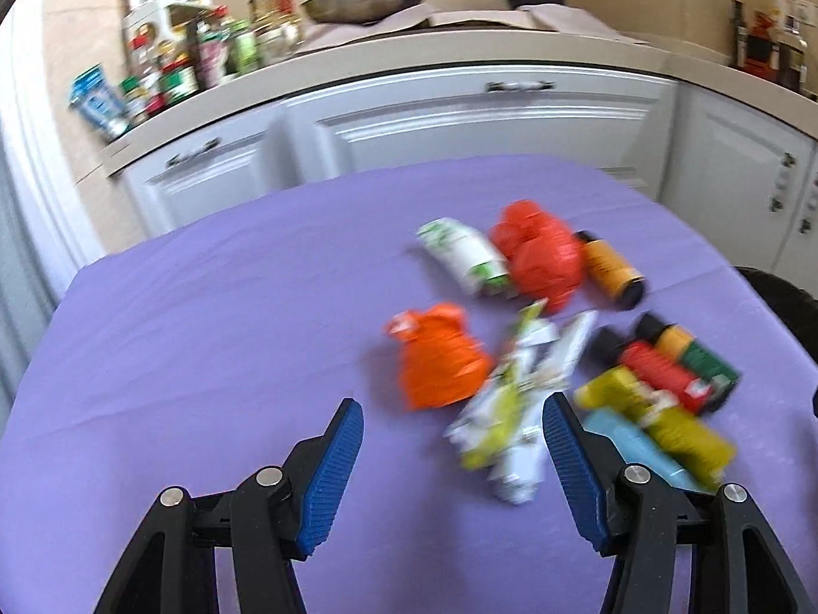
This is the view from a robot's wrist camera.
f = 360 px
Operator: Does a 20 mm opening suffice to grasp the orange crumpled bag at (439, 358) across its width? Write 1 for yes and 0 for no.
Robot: 0
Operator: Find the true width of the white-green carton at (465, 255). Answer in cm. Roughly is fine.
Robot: ~3 cm
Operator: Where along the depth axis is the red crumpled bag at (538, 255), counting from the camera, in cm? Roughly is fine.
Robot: ~20 cm
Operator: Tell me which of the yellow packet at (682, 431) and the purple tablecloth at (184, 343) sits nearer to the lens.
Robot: The yellow packet
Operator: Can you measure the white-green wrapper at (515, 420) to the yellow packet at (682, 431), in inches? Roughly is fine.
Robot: ~3 in
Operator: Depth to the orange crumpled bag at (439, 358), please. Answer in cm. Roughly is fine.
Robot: ~15 cm
